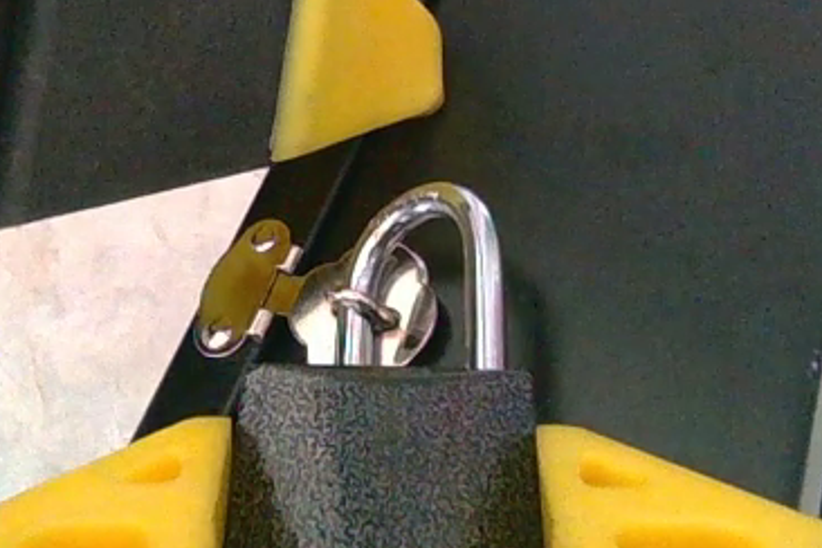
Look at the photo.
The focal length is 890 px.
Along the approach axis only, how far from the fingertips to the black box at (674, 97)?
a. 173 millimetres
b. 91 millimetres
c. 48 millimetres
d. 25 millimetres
c.
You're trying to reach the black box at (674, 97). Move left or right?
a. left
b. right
b.
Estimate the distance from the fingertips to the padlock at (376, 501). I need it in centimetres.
1.3 centimetres
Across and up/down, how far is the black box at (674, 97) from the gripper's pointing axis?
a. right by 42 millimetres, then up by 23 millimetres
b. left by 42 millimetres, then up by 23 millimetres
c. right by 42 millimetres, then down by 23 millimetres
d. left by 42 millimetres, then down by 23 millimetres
a.
